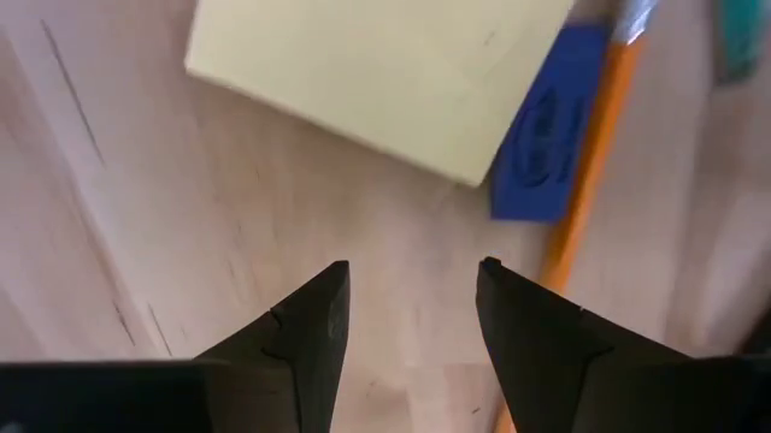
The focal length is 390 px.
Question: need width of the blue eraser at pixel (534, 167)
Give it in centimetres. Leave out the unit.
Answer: 1.8

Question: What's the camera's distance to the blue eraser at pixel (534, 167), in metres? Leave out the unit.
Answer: 0.105

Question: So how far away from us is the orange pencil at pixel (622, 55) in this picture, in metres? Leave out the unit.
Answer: 0.098

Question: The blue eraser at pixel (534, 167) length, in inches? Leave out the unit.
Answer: 2.0

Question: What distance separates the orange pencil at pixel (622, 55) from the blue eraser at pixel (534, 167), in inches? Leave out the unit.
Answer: 1.4

